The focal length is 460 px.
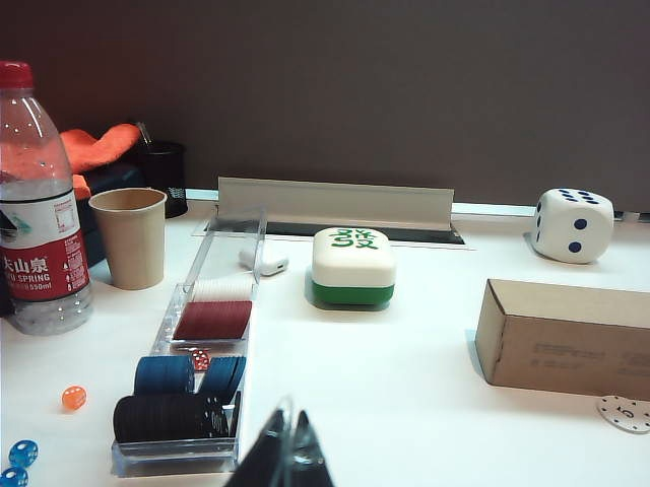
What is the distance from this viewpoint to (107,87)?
68.7cm

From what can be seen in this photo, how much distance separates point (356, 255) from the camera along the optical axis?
0.461 metres

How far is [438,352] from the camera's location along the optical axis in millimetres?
417

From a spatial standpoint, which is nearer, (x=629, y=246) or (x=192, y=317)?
(x=192, y=317)

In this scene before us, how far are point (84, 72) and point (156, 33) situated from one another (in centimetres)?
12.5

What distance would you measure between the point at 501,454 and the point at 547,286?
0.509 feet

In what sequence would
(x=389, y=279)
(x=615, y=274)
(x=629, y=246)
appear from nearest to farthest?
1. (x=389, y=279)
2. (x=615, y=274)
3. (x=629, y=246)

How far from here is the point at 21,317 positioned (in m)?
0.402

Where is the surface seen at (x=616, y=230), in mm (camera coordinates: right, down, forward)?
(450, -22, 737)

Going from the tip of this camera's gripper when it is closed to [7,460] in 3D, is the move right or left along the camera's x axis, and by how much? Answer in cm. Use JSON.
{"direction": "left", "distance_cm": 19.6}

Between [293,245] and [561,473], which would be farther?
[293,245]

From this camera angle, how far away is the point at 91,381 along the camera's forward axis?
36.0 cm

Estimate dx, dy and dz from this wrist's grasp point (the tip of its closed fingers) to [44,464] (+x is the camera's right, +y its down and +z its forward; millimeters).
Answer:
(-172, 100, 194)

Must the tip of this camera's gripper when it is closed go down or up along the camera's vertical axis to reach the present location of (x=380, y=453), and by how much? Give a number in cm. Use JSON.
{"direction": "down", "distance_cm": 10.3}

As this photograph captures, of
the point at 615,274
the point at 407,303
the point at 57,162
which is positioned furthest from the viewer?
the point at 615,274

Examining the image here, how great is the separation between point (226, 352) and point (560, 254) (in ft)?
1.496

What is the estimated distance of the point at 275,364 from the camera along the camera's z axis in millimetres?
390

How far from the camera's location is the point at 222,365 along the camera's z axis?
32.9 cm

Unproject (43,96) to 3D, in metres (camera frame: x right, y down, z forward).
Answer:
(-0.435, -0.222, 0.692)

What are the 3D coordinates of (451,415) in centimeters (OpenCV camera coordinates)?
(8.8, 12.8, 34.7)

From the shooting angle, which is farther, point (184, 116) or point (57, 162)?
point (184, 116)

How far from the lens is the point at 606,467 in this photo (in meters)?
0.311

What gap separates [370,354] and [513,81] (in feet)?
1.624

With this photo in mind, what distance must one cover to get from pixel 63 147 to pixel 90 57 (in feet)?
1.196

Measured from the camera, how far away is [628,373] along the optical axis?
0.365 metres

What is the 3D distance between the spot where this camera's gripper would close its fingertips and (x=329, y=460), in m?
0.234

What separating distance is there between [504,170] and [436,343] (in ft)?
1.373
